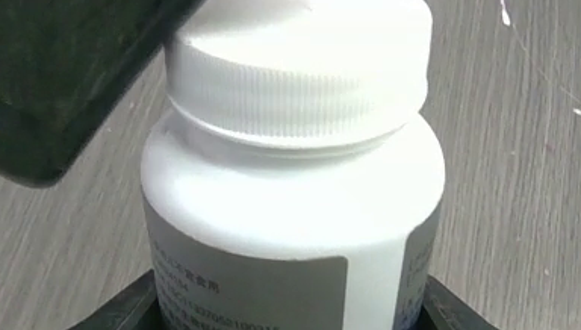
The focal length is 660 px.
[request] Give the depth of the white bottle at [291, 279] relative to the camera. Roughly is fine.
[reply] Roughly 4 inches
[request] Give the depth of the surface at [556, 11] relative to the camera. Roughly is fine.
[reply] Roughly 18 inches
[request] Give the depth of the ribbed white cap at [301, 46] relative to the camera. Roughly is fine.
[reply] Roughly 3 inches
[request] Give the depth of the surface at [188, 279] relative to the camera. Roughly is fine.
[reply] Roughly 4 inches
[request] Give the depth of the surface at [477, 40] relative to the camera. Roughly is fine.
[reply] Roughly 17 inches
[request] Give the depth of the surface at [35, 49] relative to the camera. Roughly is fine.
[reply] Roughly 3 inches
